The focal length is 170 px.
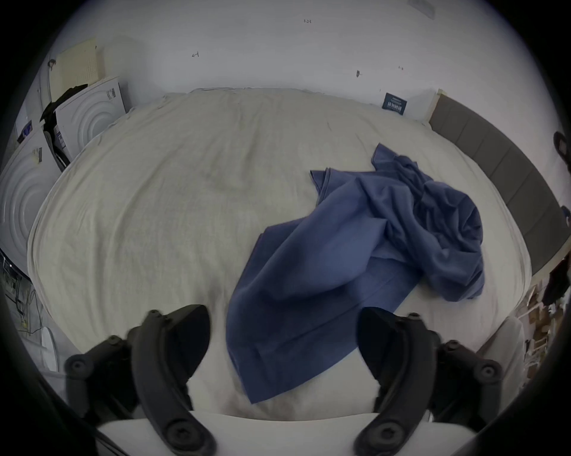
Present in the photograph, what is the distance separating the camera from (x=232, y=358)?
103 millimetres

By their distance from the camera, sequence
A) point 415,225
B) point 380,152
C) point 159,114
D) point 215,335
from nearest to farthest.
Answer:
point 215,335, point 415,225, point 380,152, point 159,114

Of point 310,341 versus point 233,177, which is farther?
point 233,177

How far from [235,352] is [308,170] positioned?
235mm

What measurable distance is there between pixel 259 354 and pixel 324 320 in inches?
2.33

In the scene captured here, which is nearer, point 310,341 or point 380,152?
point 310,341

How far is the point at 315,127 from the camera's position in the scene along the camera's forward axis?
1.095 ft

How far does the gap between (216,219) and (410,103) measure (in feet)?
4.542

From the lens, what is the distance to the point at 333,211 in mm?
150

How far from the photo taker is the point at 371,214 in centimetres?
16.4

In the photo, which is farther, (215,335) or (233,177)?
(233,177)

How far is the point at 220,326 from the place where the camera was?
11.7 cm

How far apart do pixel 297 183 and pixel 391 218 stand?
124 mm

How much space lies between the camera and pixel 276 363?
4.03 inches

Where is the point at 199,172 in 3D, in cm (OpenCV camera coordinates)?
(-12.4, -8.1, 21.5)

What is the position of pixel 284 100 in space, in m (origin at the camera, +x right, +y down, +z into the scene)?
(-0.005, -0.442, 0.475)

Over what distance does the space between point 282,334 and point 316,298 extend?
0.134 feet

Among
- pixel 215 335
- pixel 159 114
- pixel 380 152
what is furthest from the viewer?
pixel 159 114

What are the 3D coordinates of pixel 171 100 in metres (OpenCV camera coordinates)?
(-0.572, -0.646, 0.556)

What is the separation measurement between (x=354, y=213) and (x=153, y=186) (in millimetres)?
269

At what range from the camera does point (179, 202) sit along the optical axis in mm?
183

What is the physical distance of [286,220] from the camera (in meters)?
0.181

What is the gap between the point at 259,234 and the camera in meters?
0.167
